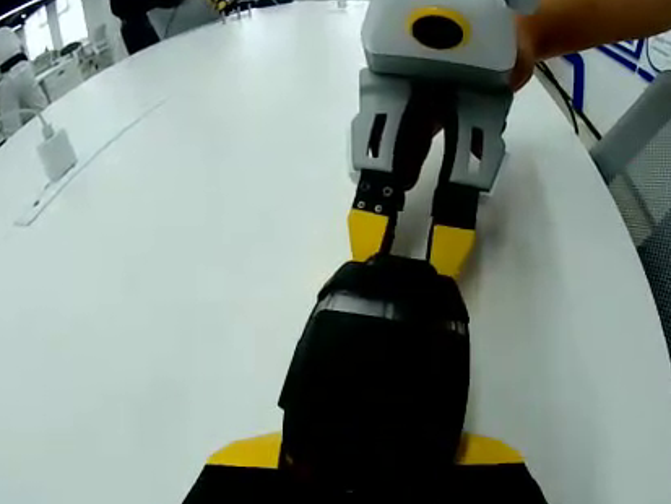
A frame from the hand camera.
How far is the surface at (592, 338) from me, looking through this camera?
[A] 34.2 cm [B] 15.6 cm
B
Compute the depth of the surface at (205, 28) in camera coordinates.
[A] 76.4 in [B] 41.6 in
B
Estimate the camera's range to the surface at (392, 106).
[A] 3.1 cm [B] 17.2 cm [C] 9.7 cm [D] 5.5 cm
B
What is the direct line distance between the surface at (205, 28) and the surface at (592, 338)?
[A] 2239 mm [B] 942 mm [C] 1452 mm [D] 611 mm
C
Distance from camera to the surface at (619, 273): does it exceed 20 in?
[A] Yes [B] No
B
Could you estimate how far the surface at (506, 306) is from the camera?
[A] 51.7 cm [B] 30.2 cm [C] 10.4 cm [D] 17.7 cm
D
